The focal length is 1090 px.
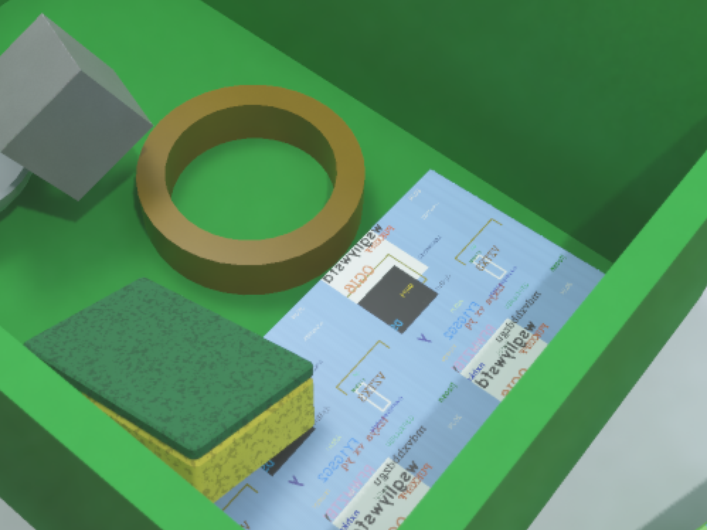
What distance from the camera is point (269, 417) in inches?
14.66

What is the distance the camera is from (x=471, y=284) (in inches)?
17.12

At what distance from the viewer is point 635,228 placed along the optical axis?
46.5 cm

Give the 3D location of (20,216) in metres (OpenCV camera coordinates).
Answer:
(-0.151, -0.022, 0.494)

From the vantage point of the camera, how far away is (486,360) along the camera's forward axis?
16.33 inches

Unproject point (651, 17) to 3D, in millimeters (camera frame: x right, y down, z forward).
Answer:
(105, -87, 384)

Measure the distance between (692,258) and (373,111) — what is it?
0.234 m

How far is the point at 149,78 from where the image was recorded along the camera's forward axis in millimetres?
541

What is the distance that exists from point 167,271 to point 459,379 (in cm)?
14.6

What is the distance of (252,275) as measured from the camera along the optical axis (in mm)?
462

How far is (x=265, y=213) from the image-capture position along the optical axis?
499mm

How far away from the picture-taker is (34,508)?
1.227 feet
